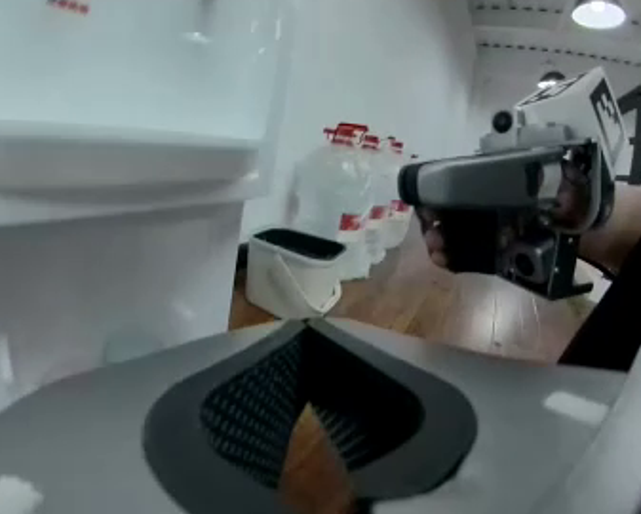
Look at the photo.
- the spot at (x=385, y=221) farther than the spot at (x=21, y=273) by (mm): 1135
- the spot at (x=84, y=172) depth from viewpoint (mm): 118
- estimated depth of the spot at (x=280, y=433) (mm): 97
